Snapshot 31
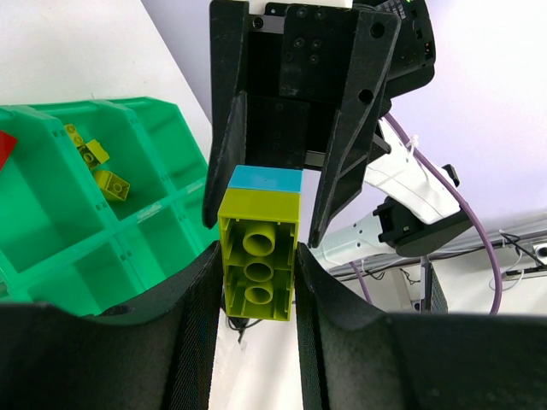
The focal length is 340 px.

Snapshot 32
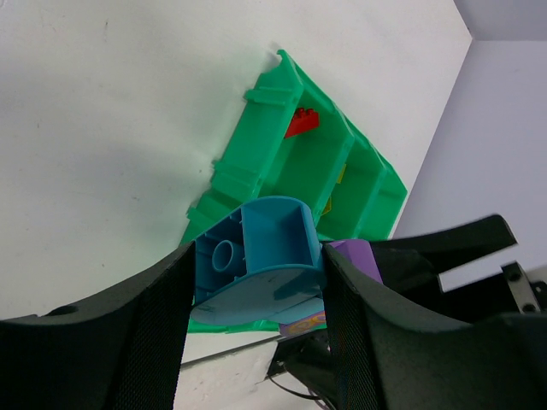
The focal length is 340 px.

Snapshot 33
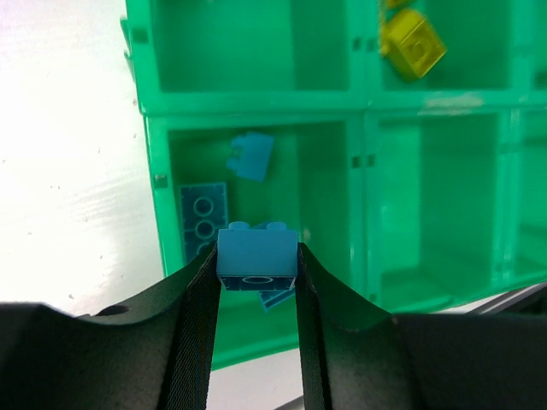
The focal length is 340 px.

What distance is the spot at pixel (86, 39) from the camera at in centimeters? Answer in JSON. {"answer_cm": 21}
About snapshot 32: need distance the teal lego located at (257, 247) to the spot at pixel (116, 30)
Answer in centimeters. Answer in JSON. {"answer_cm": 25}
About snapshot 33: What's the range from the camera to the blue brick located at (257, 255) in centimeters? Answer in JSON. {"answer_cm": 13}
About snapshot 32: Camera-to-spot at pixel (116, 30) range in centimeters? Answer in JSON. {"answer_cm": 28}
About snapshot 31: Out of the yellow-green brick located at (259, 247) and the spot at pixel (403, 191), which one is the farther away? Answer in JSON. {"answer": "spot at pixel (403, 191)"}
